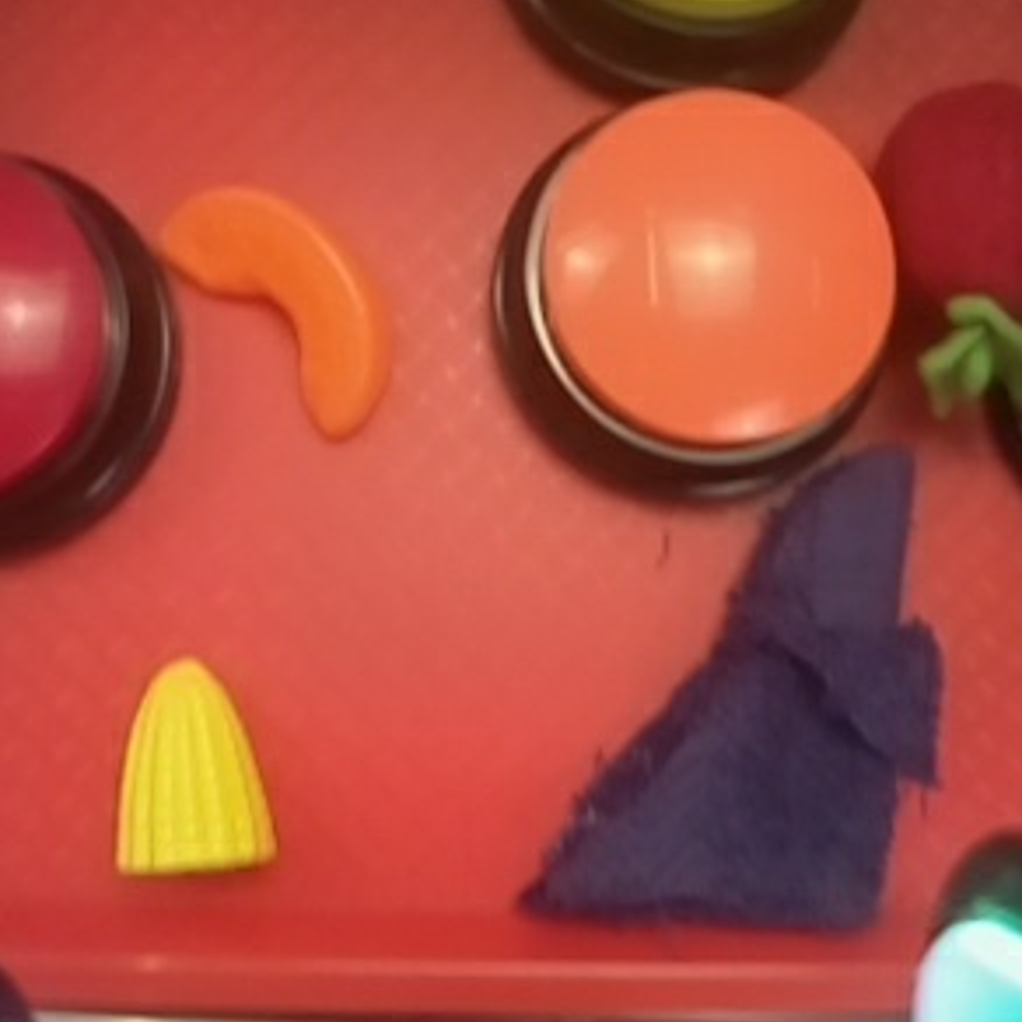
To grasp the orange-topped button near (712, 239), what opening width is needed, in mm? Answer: My estimate is 71 millimetres.
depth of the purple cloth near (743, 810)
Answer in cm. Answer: That's 24.2 centimetres.
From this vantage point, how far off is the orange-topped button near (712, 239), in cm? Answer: The camera is 22.6 centimetres from the orange-topped button near (712, 239).
